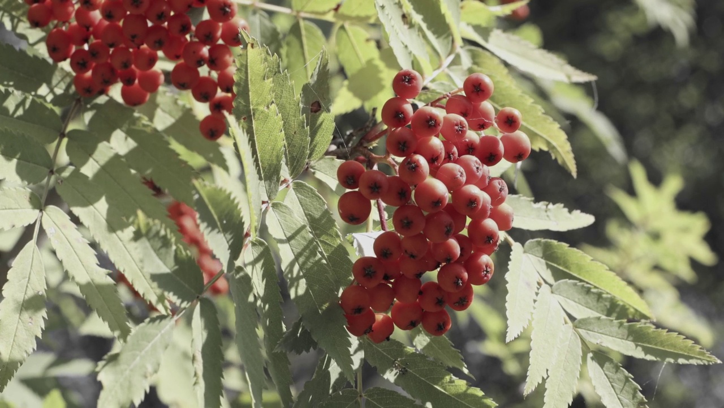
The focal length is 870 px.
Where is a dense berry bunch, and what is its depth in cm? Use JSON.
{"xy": [430, 207], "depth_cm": 23.8}
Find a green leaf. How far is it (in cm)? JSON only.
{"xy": [310, 283], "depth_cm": 23.9}
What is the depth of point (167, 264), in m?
0.259
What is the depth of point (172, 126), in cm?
31.4
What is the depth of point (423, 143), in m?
0.249
